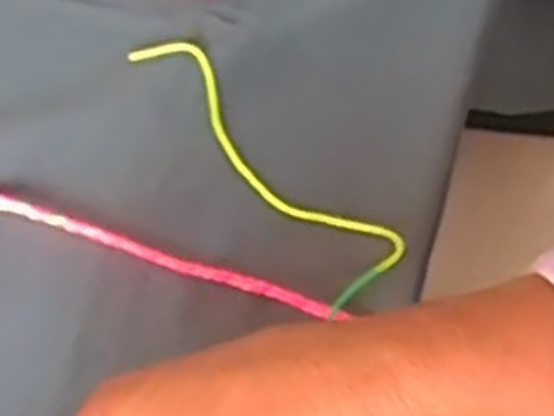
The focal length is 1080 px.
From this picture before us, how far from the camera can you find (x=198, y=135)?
45.2 centimetres

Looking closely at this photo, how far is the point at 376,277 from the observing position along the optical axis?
429mm

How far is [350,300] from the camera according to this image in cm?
42.4

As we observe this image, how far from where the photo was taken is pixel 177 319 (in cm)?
41.8

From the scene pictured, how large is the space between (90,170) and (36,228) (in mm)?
36

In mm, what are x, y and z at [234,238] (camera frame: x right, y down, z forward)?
(-17, 12, 437)

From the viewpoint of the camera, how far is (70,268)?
42.5cm

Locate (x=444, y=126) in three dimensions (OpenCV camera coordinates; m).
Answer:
(0.073, -0.036, 0.477)

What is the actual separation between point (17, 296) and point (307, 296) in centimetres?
11.3

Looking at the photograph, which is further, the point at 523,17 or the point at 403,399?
the point at 523,17

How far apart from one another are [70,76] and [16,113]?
0.028m

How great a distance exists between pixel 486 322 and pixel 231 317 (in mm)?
128

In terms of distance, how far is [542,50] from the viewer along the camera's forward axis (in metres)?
0.808

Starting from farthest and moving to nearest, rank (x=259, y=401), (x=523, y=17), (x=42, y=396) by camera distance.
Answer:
(x=523, y=17) → (x=42, y=396) → (x=259, y=401)

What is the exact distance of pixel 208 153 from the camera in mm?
449

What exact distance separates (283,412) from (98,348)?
138mm

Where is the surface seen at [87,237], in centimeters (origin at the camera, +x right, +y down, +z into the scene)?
(-7.5, 1.2, 42.7)

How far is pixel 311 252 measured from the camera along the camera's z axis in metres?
0.432

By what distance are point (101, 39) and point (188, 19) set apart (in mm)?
39

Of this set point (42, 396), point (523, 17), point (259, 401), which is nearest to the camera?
point (259, 401)

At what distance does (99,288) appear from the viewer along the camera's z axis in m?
0.423

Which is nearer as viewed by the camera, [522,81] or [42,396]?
[42,396]

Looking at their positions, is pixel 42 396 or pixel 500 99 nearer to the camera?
pixel 42 396
